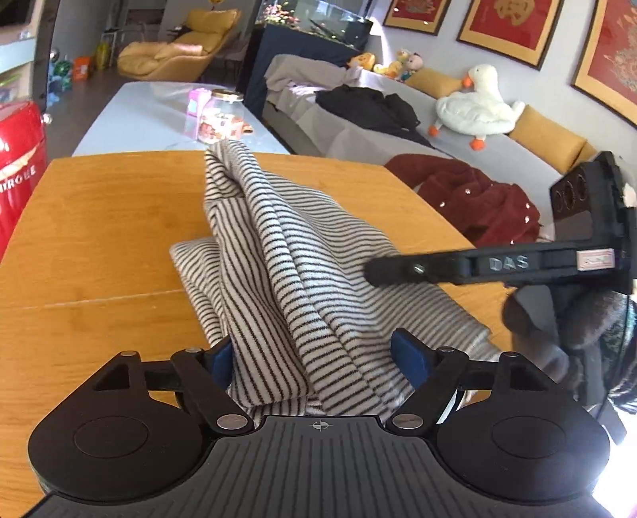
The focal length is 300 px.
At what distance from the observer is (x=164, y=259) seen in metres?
0.219

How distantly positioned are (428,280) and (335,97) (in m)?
1.591

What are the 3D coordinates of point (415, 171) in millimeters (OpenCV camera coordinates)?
(341, -325, 985)

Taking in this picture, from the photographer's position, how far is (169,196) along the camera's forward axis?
11.20 inches

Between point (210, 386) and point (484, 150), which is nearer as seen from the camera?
point (210, 386)

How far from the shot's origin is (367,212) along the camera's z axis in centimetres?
39.5

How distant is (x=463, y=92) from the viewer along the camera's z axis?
5.036 ft

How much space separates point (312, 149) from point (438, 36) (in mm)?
1405

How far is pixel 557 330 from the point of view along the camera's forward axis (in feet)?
0.480

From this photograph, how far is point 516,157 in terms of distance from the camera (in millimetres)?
1206

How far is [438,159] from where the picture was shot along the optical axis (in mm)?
1003

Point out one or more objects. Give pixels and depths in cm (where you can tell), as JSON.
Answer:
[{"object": "wooden table", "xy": [99, 222], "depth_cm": 22.1}, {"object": "black-and-white striped garment", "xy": [302, 255]}, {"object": "white coffee table", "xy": [151, 116], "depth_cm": 79.3}, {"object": "dark red coat", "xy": [470, 199], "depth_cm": 79.0}, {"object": "jar", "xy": [221, 118], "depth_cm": 66.7}]

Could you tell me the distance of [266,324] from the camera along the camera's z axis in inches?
5.27

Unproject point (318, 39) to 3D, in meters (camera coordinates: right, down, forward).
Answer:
(-0.010, -1.907, 2.026)

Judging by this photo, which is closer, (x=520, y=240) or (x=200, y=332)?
(x=200, y=332)

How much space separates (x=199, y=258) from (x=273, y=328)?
0.076 metres

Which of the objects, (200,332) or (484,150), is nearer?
(200,332)

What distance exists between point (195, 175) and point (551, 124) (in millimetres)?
1697
